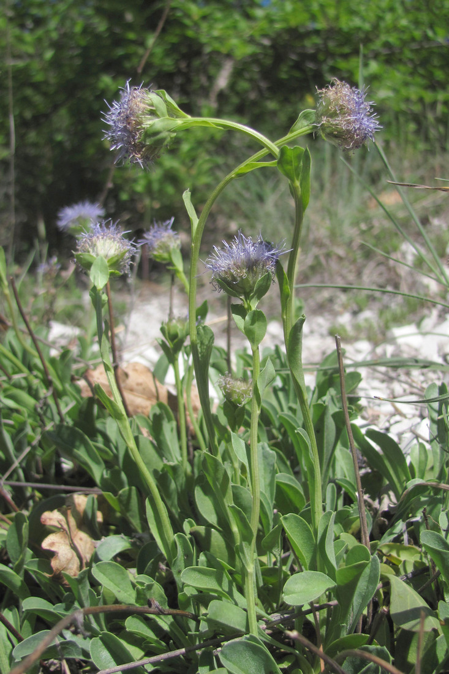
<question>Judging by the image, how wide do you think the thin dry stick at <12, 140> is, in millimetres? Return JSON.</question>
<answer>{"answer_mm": 2}</answer>
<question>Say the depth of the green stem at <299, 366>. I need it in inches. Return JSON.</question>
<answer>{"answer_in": 6.5}</answer>
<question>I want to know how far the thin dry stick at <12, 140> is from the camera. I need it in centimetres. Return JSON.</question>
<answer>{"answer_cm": 31.5}</answer>
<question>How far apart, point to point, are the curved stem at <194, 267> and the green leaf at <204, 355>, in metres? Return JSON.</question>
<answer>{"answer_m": 0.022}</answer>
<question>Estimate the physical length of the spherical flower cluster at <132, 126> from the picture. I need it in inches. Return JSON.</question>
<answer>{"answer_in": 0.7}</answer>
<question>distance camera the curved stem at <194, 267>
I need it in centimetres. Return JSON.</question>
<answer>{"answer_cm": 17.2}</answer>
